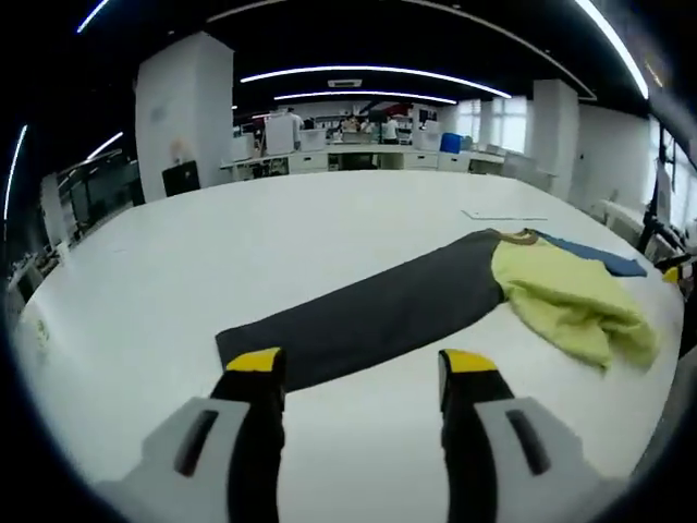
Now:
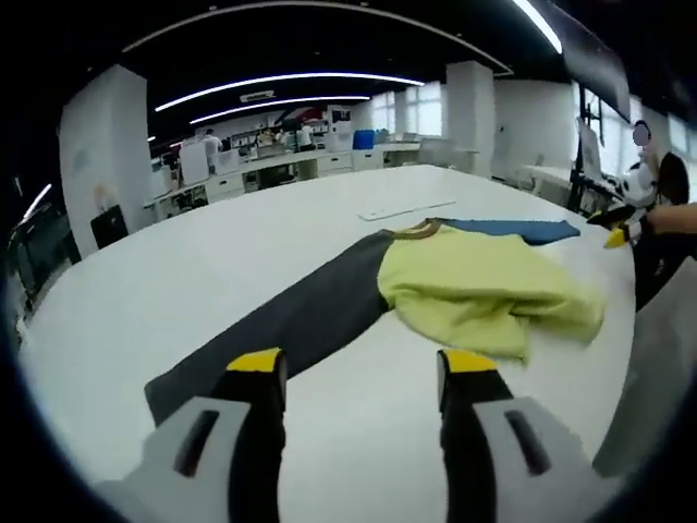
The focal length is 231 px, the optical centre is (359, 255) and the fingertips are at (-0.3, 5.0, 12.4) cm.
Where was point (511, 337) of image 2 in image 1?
[599, 346]
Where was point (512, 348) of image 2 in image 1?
[600, 355]
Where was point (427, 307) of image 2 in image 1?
[535, 306]
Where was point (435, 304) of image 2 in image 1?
[540, 304]
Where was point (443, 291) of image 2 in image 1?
[551, 293]
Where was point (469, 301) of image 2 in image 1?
[569, 307]
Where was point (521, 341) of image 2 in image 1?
[606, 351]
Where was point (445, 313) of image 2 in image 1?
[550, 314]
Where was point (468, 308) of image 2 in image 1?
[567, 314]
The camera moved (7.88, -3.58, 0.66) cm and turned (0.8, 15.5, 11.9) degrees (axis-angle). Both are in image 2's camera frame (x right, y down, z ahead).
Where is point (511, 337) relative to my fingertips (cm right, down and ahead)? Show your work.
Match in image 1: (599, 346)
Lens distortion: large, but it has little effect on this depth
Without the rotation = (599, 346) rotated by (-0.8, -15.5, -11.9) degrees = (507, 295)
Parallax in y = 295 − 337 = -42 px
Pixels from centre = 295 − 255 = 40 px
Depth = (focal length × move down − pixels from centre × move ahead) ÷ parallax = (231 × (-3.58) − 40 × 0.66) ÷ (-42) = (-826.98 − 26.4) ÷ (-42) = -853.38 ÷ (-42) = 20.3 cm
Right of the camera ≈ 16.8 cm
Down from the camera ≈ 9.0 cm
Offset = (right, down, depth) − fingertips = (16.8, 9.0, 20.3) − (-0.3, 5.0, 12.4) = (17.1, 4.0, 7.9) cm
Between the fingers? no
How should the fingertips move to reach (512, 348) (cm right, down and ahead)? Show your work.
Match in image 1: (600, 355)
Lens distortion: large, but it has little effect on this depth
Without the rotation = (600, 355) rotated by (-0.8, -15.5, -11.9) degrees = (509, 302)
Parallax in y = 302 − 348 = -46 px
Pixels from centre = 302 − 255 = 47 px
Depth = (focal length × move down − pixels from centre × move ahead) ÷ parallax = (231 × (-3.58) − 47 × 0.66) ÷ (-46) = (-826.98 − 31.02) ÷ (-46) = -858 ÷ (-46) = 18.7 cm
Right of the camera ≈ 15.9 cm
Down from the camera ≈ 9.6 cm
Offset = (right, down, depth) − fingertips = (15.9, 9.6, 18.7) − (-0.3, 5.0, 12.4) = (16.2, 4.6, 6.3) cm
Between the fingers? no
